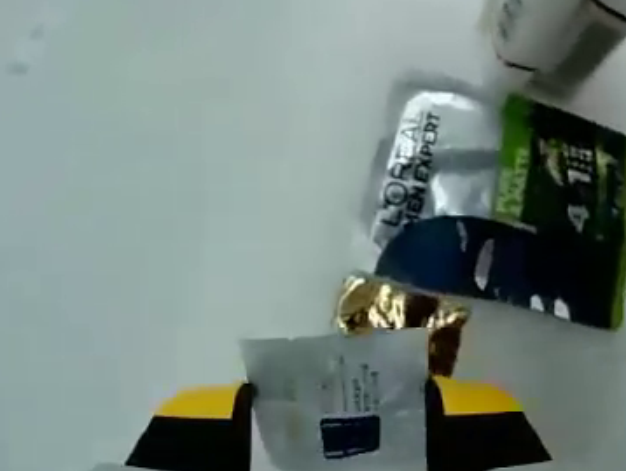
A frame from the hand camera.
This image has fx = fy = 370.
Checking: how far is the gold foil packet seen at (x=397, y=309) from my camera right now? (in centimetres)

16.9 centimetres.

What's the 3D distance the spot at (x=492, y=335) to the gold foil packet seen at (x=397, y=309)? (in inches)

1.9 inches.

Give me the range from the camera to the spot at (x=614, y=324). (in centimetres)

14.7 centimetres.

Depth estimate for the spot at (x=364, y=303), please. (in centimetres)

17.2 centimetres.

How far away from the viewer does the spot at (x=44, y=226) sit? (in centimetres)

21.0 centimetres.

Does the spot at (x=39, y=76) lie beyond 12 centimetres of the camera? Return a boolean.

True

